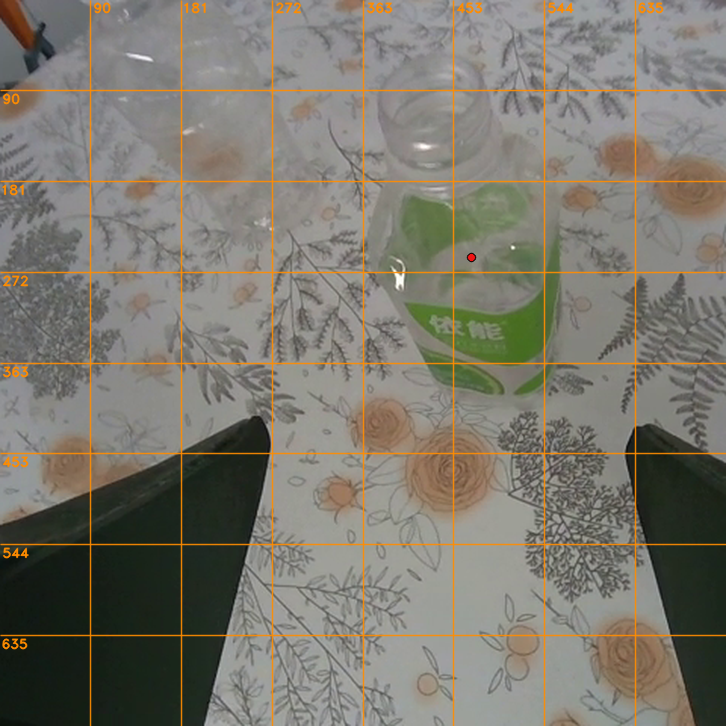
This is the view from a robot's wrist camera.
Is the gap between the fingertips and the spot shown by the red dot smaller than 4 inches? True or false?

true

